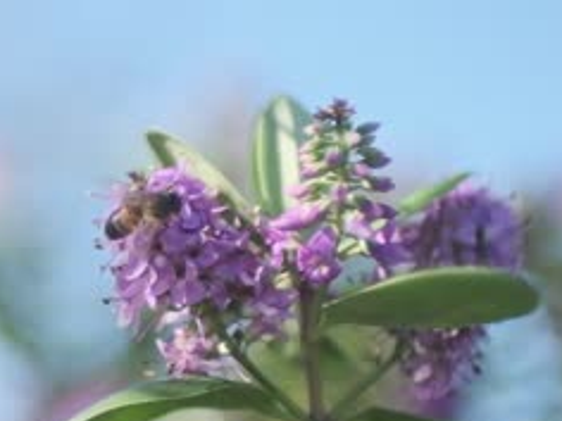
check: width of the blurred purple flower at (458,246) < 9 millimetres? True or false?

False

Please estimate the real-world length of the flower cluster at (296,253), taking its longest visible dimension. I need it in mm. Just the number.

75

What's the straight distance from the blurred purple flower at (458,246) over to the flower cluster at (296,253)? I need it in mm. Just the number.

56

What distance is the flower cluster at (296,253) from the camera at? I need it in mm. Just the number.

484

Next: overall length of the honey bee. I need it in mm. Just the number.

13

